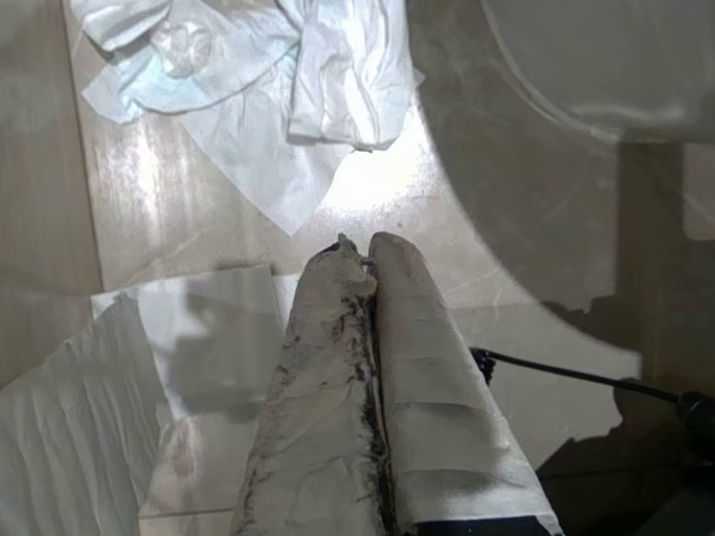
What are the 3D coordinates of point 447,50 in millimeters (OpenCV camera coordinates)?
(75, -183, 590)

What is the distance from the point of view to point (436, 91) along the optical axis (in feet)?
1.942

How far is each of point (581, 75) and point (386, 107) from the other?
0.151m

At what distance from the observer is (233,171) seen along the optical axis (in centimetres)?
58.6

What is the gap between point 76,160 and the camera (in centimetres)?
56.0

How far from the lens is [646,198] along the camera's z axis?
24.02 inches

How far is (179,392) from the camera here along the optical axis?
1.978ft

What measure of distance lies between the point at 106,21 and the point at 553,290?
0.432 metres

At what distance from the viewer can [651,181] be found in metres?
0.610

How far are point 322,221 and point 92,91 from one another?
226 millimetres

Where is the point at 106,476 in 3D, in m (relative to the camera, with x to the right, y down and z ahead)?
(-0.118, 0.098, 0.306)

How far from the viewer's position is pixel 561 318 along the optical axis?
61.5 cm

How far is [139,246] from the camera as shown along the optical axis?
23.18 inches

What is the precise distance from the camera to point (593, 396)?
2.045 ft

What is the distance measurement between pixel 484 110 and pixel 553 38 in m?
0.093

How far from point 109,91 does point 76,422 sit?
36.8 centimetres

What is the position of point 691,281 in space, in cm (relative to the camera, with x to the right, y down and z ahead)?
(29.0, 1.2, 61.8)

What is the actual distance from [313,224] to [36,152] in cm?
23.1
